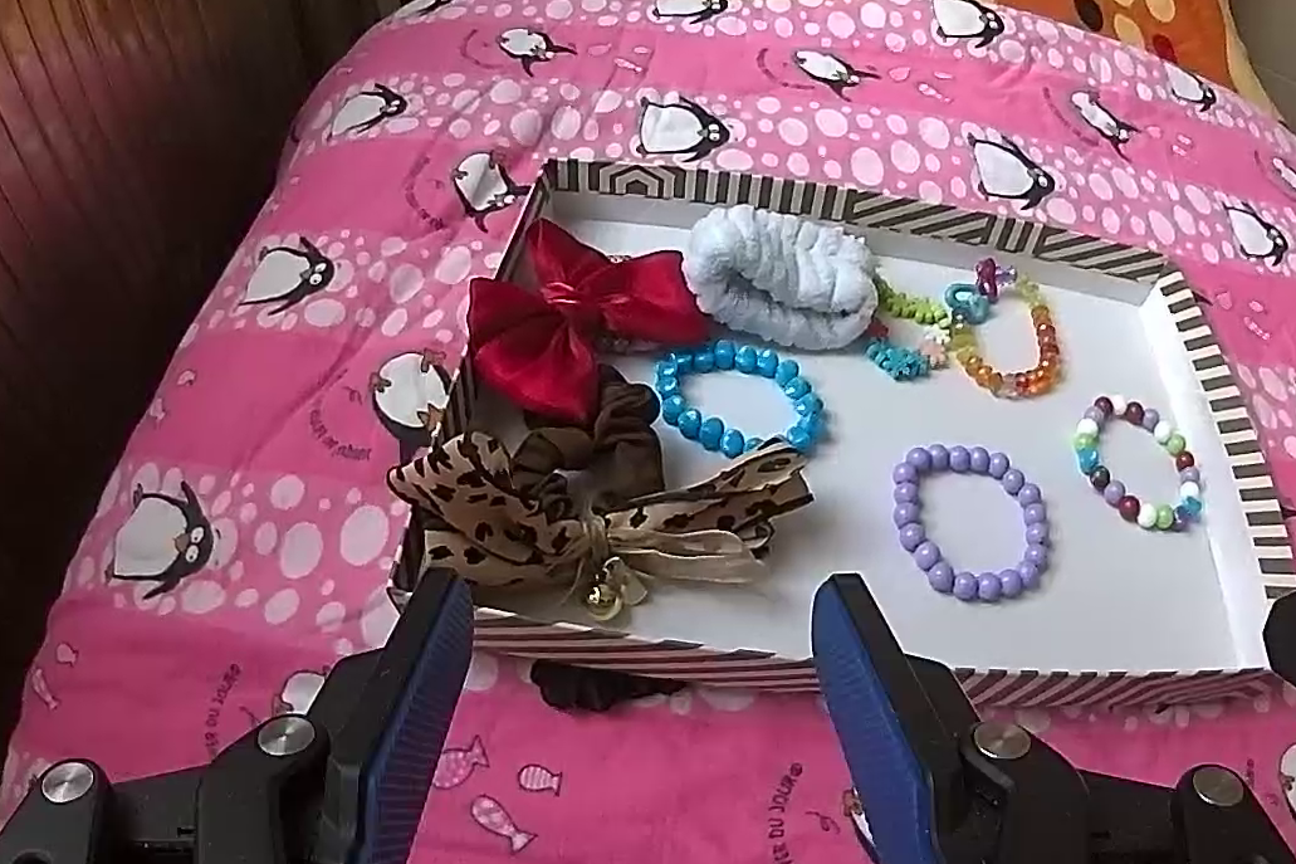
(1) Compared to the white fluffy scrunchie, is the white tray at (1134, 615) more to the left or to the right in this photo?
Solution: right
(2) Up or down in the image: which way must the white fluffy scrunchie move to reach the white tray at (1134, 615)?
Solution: down
